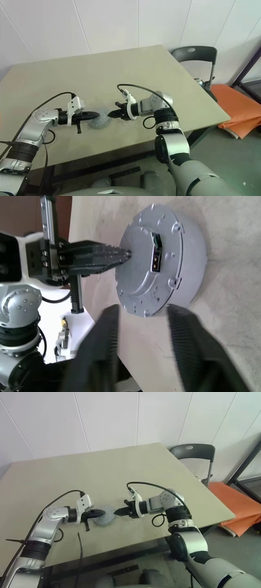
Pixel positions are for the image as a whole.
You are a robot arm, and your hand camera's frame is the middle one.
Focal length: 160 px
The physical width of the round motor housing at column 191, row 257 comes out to 2.4 in.
